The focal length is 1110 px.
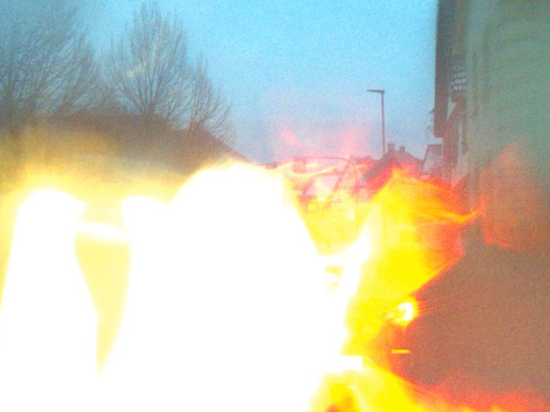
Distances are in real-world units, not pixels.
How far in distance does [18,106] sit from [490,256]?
47.4 feet

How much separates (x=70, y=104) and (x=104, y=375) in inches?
693

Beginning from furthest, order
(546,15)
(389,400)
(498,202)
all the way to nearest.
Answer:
1. (498,202)
2. (546,15)
3. (389,400)

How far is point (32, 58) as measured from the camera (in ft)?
110

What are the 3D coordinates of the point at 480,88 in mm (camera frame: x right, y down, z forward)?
(4845, -2640, 26028)

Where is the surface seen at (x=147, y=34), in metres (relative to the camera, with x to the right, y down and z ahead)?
(-5.83, -7.52, 51.90)

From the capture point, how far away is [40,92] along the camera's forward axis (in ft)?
112

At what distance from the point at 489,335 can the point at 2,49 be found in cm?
2125

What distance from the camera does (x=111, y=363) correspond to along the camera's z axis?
17.1 m

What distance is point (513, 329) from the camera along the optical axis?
1720 centimetres

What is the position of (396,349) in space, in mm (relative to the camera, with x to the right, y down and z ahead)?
(1056, 1186, 9578)

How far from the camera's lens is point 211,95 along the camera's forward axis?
174 ft

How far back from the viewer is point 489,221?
78.7 feet

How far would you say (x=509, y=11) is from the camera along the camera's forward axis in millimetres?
21568

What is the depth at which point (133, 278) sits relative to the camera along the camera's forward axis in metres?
17.8

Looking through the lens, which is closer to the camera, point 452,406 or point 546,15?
point 452,406

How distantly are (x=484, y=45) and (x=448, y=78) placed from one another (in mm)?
12064

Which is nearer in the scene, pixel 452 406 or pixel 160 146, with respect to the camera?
pixel 452 406

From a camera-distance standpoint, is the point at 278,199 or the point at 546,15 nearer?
the point at 546,15

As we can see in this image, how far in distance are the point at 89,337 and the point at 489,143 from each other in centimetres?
1095

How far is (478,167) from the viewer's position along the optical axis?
2728cm

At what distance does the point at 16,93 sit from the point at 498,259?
20.3 meters

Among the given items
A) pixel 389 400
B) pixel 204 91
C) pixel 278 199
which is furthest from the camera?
pixel 204 91
